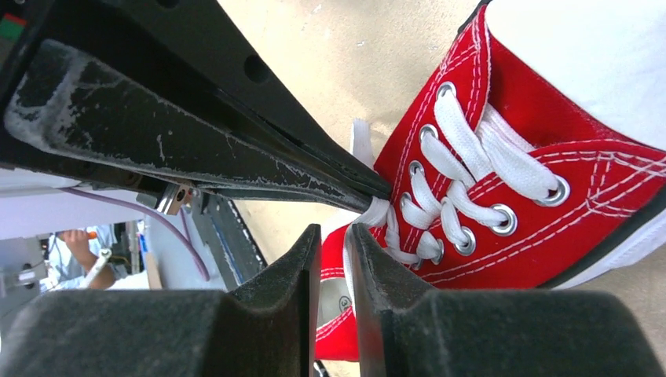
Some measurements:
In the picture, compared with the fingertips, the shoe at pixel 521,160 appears higher.
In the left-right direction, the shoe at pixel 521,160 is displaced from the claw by 0.054 m to the right.
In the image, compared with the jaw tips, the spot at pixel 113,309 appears lower.
